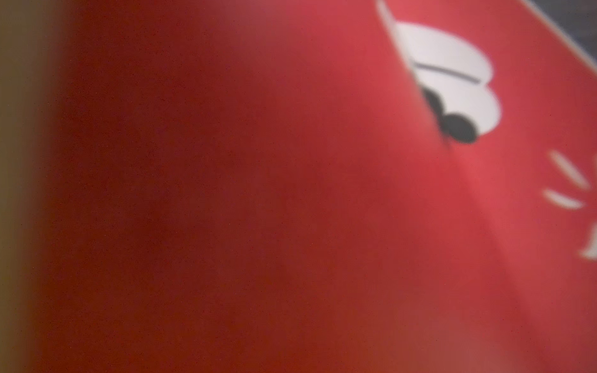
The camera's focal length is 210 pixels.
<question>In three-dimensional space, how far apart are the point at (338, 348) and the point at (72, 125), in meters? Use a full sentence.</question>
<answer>The vector from the point at (338, 348) to the point at (72, 125) has a length of 0.046 m.</answer>
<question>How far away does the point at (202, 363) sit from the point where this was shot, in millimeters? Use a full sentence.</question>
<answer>From where the picture was taken, the point at (202, 363) is about 26 mm away.</answer>
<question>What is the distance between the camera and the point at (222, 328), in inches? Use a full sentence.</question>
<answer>The z-distance from the camera to the point at (222, 328) is 1.1 in.</answer>
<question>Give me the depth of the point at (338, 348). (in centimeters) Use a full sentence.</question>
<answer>The point at (338, 348) appears at a camera distance of 3.1 cm.</answer>
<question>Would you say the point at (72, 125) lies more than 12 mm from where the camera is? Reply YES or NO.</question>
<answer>YES</answer>
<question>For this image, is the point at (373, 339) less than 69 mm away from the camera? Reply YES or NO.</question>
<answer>YES</answer>
